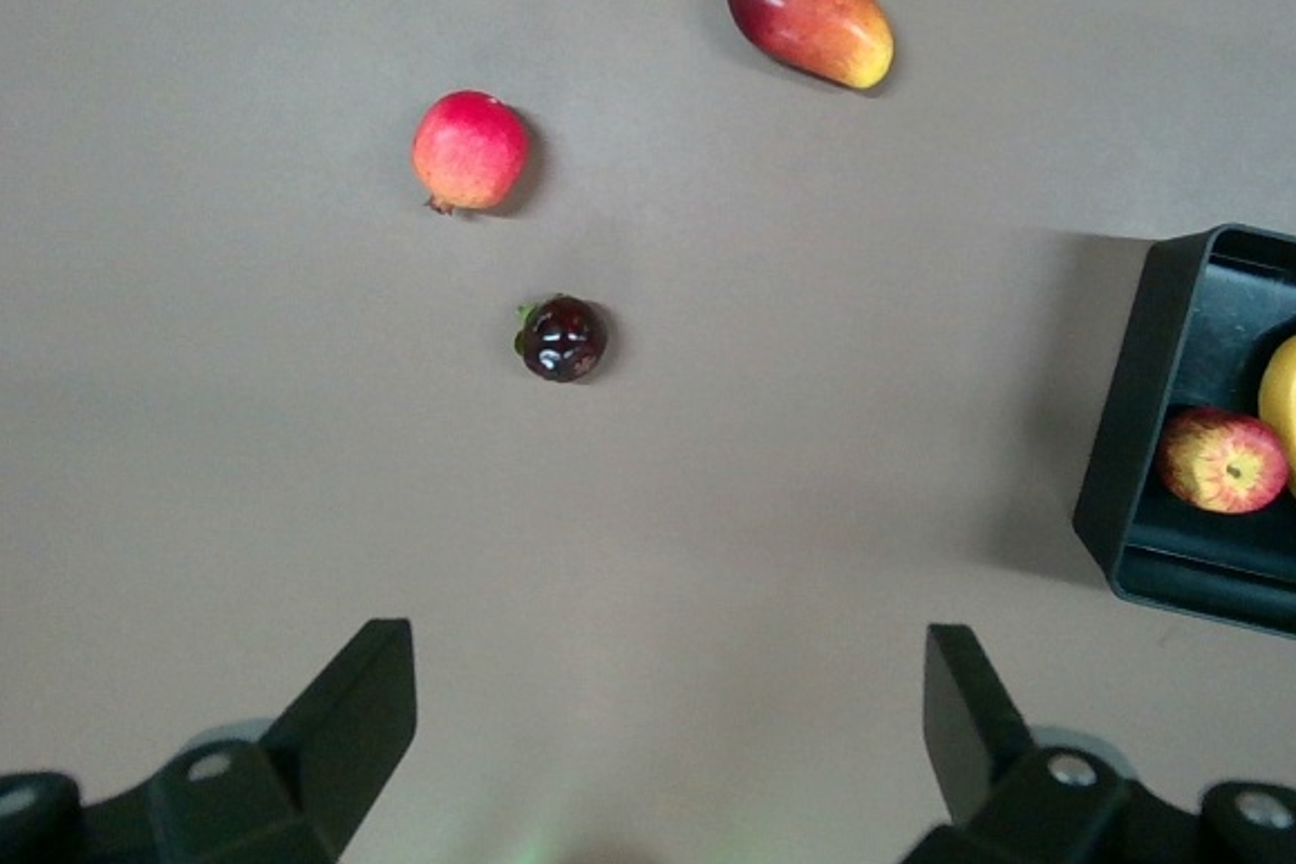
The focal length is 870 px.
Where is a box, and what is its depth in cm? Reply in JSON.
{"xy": [1221, 296], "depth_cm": 61.3}
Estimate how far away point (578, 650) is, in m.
0.674
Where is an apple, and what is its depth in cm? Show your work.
Pixel: (1221, 459)
Edges: (1211, 508), (1234, 413)
Span in pixels = sqrt((1234 - 1211)^2 + (508 - 413)^2) = 98 px
Physical span: about 6.6 cm
Distance = focal length * physical span / span in pixels = 870 * 6.6 / 98 = 58.6 cm
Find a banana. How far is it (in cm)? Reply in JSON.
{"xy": [1294, 392], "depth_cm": 58.5}
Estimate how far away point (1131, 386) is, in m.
0.585
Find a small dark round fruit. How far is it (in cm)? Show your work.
Pixel: (560, 343)
Edges: (521, 327), (603, 352)
Span in pixels = sqrt((603 - 521)^2 + (352 - 327)^2) = 86 px
Physical span: about 5.8 cm
Distance = focal length * physical span / span in pixels = 870 * 5.8 / 86 = 58.7 cm
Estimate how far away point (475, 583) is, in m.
0.672
